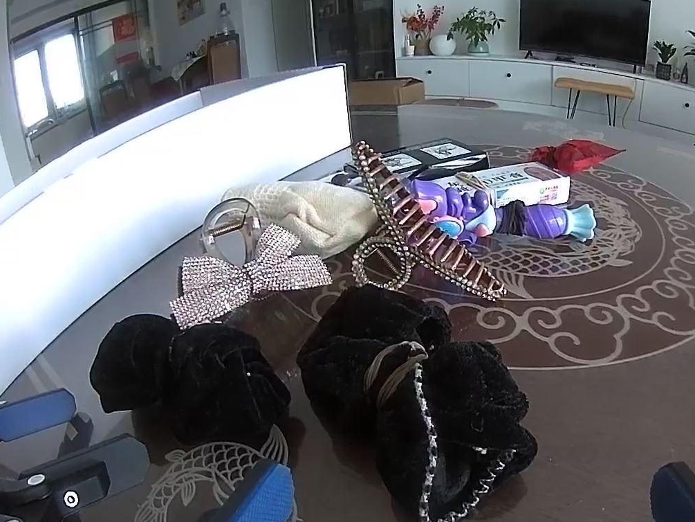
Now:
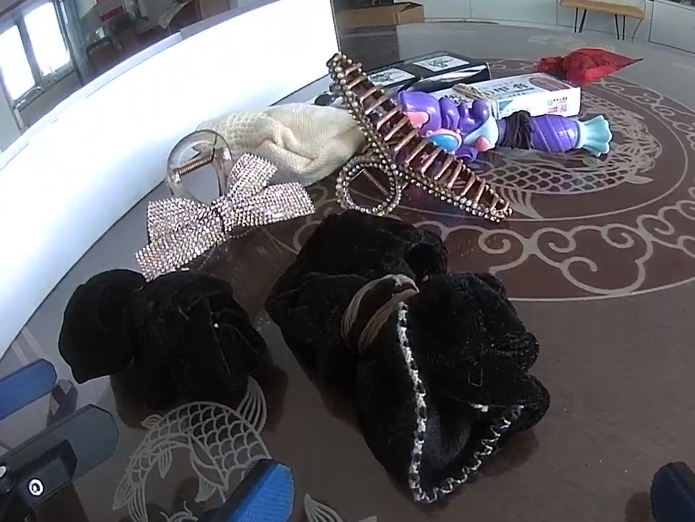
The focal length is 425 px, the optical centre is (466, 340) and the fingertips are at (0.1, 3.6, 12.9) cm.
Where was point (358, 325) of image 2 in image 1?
[378, 382]
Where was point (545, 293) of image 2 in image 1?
[533, 363]
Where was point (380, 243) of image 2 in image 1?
[397, 315]
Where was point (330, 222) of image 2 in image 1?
[351, 294]
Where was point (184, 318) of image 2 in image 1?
[220, 365]
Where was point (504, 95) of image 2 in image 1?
[501, 184]
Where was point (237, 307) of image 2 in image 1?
[264, 361]
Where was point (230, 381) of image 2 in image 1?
[260, 424]
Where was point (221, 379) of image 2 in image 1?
[253, 422]
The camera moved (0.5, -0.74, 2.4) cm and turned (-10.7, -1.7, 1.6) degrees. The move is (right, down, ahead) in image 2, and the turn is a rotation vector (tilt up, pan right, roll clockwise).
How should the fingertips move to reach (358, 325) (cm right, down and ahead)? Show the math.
In image 1: (378, 382)
Lens distortion: small
With the camera's turn undone = (378, 382) rotated by (10.7, 1.7, -1.6) degrees = (391, 305)
Shift in x = 391 − 358 = 33 px
Pixels from centre = 391 − 466 = -75 px
Depth = (focal length × move right − pixels from centre × move ahead) / shift = (425 × 0.5 − (-75) × 2.4) / 33 = (212.5 − (-180)) / 33 = 392.5 / 33 = 11.9 cm
Right of the camera = (x − centre x) × depth / focal length = (358 − 466) × 11.9 / 425 = -3.0 cm
Down from the camera = (y − centre y) × depth / focal length = (325 − 340) × 11.9 / 425 = -0.4 cm
From the fingertips = (right, down, depth) − fingertips = (-3.0, -0.4, 11.9) − (0.1, 3.6, 12.9) = (-3.1, -4.0, -1.0) cm
Between the fingers? no
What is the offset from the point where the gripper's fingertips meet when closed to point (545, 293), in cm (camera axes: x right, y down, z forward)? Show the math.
In image 1: (533, 363)
Lens distortion: too large to triangulate
Depth ≈ 15.8 cm
Right of the camera = (x − centre x) × depth / focal length = (545 − 466) × 15.8 / 425 = 2.9 cm
Down from the camera = (y − centre y) × depth / focal length = (293 − 340) × 15.8 / 425 = -1.7 cm
From the fingertips = (right, down, depth) − fingertips = (2.9, -1.7, 15.8) − (0.1, 3.6, 12.9) = (2.8, -5.3, 2.9) cm
Between the fingers? no
